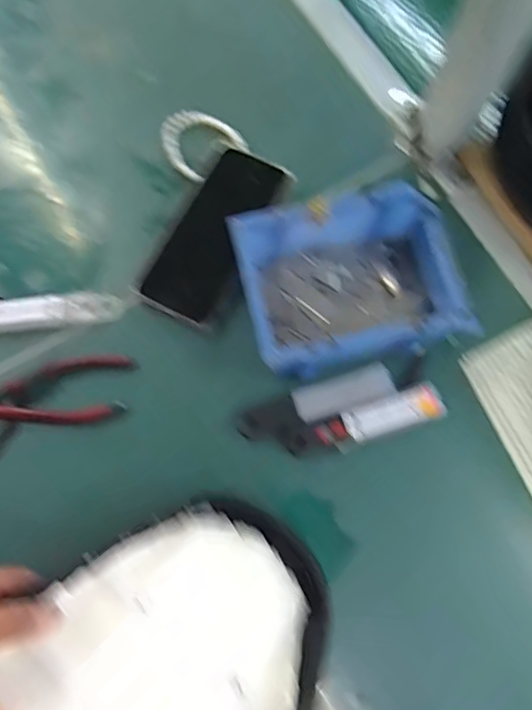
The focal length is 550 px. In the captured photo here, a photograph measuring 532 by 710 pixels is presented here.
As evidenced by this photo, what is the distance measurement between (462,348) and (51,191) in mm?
402

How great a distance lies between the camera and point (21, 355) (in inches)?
18.40

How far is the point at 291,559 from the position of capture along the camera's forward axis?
0.364 meters

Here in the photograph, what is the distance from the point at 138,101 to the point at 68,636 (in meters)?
0.462

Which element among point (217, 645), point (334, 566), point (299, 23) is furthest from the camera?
point (299, 23)

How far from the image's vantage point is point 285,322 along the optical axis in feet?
1.478

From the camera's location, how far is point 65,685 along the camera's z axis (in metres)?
0.343

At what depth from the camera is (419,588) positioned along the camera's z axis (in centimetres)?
56.6

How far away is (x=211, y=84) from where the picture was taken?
53.0 centimetres

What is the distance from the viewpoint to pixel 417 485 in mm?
618

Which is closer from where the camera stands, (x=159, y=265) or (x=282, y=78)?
(x=159, y=265)

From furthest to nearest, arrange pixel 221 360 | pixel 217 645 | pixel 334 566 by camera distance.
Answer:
pixel 221 360
pixel 334 566
pixel 217 645

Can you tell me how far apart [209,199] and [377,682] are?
47.9 centimetres

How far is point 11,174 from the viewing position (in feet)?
1.702

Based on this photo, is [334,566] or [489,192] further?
[489,192]

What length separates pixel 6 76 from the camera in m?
0.559

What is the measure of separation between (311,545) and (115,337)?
0.776 feet

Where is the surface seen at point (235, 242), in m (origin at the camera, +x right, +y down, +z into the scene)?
(-0.024, -0.086, 0.417)

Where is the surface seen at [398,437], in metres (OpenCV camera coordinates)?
(0.156, 0.097, 0.649)

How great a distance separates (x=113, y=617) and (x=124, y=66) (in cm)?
49.4

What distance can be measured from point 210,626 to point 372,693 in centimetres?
26.4

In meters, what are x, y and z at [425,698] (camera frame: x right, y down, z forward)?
(0.143, 0.309, 0.495)

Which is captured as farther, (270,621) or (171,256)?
(171,256)
